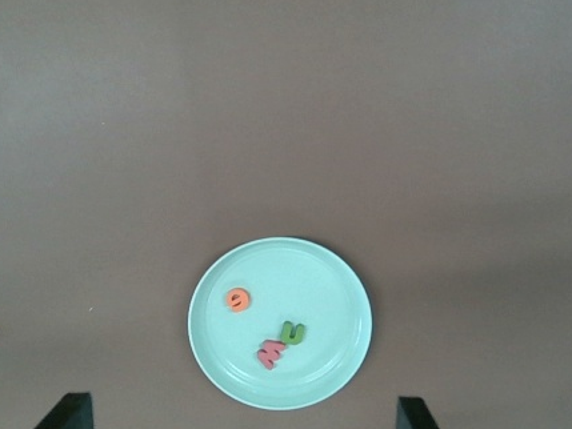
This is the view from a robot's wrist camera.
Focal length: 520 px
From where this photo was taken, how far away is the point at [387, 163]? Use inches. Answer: 21.6in
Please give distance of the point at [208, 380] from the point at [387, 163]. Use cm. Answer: 31.9cm
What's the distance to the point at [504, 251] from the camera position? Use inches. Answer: 22.3in
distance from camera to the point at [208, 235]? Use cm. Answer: 56.4cm
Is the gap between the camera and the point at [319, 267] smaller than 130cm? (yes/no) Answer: Yes
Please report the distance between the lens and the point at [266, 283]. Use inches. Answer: 22.3in
